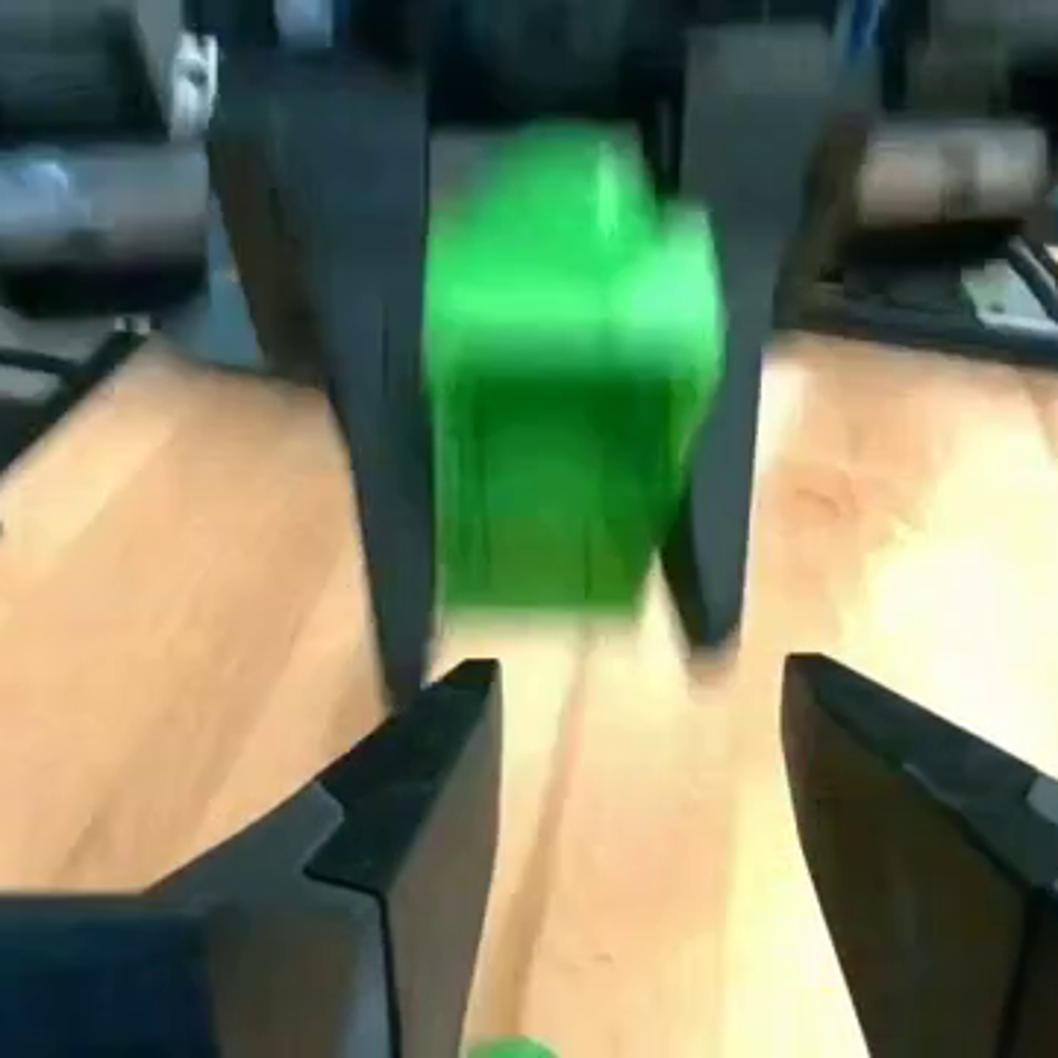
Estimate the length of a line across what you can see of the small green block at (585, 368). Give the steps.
Actual size ~ 3.0 cm
Opposite edges: (423, 365), (717, 371)
Size in the image = sqrt((717 - 423)**2 + (371 - 365)**2) = 294 px
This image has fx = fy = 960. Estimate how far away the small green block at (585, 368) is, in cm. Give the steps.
Distance = focal length * actual size / size in the image = 960 * 3.0 / 294 = 9.8 cm
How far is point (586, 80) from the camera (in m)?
0.138
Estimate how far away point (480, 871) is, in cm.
9.4
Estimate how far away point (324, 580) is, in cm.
32.9
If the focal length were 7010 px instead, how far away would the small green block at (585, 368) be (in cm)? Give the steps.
Distance = focal length * actual size / size in the image = 7010 * 3.0 / 294 = 71.5 cm
